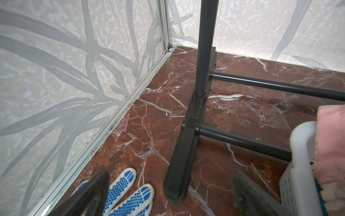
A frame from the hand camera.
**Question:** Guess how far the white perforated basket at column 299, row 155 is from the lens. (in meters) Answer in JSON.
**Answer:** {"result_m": 0.123}

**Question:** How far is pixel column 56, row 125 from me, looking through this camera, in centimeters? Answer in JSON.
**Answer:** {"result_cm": 24.8}

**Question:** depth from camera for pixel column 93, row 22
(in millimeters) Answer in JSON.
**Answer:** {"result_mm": 259}

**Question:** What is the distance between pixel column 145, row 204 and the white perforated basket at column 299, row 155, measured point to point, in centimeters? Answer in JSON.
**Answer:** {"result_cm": 20.3}

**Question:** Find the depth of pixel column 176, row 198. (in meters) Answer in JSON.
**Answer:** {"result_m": 0.167}

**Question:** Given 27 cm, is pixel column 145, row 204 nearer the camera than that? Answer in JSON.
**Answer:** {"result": true}

